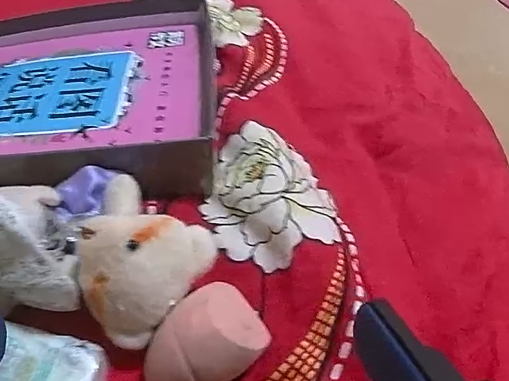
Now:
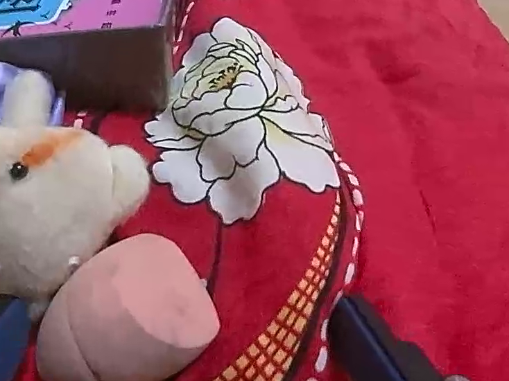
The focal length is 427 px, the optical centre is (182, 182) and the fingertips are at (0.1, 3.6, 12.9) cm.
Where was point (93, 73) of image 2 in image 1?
[156, 170]
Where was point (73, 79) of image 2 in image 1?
[145, 176]
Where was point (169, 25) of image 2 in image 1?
[213, 134]
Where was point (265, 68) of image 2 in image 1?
[284, 160]
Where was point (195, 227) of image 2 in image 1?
[246, 276]
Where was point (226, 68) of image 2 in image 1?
[256, 162]
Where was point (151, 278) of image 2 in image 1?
[229, 307]
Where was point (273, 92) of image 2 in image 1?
[291, 178]
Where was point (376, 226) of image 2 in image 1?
[371, 266]
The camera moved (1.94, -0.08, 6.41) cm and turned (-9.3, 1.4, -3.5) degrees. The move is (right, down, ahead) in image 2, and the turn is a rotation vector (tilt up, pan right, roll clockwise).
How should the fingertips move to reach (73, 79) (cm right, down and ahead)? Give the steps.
In image 1: (145, 176)
Lens distortion: too large to triangulate
Depth by eye ≈ 16.3 cm
Right of the camera ≈ -4.4 cm
Down from the camera ≈ -4.1 cm
From the fingertips = (right, down, depth) - fingertips = (-4.4, -4.1, 16.3) - (0.1, 3.6, 12.9) = (-4.5, -7.7, 3.4) cm
Would the fingertips close on that exact spot? no
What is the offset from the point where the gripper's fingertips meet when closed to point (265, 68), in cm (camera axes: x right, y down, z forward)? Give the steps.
In image 1: (284, 160)
Lens distortion: too large to triangulate
Depth by eye ≈ 16.2 cm
Right of the camera ≈ 3.3 cm
Down from the camera ≈ -4.5 cm
From the fingertips = (right, down, depth) - fingertips = (3.3, -4.5, 16.2) - (0.1, 3.6, 12.9) = (3.2, -8.1, 3.3) cm
Would the fingertips close on that exact spot? no
